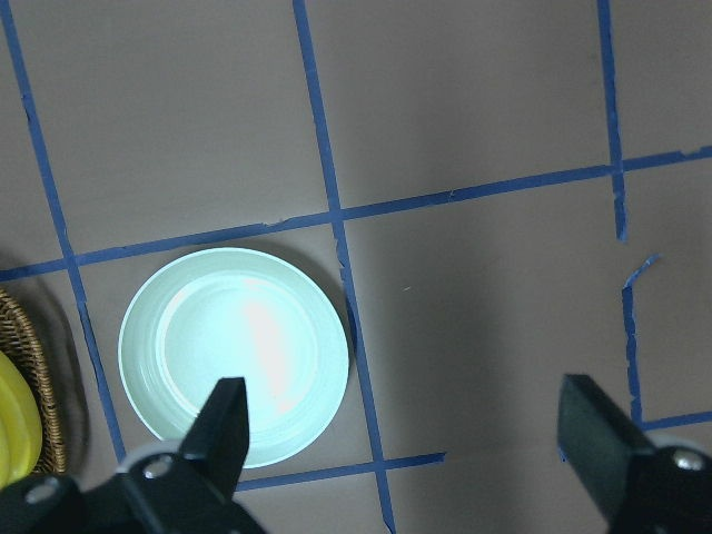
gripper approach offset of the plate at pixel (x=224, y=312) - 289 millimeters
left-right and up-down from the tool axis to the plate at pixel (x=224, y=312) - 142 millimeters to the left, 64 millimeters down
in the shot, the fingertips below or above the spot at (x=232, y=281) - below
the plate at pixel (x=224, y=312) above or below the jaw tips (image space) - above
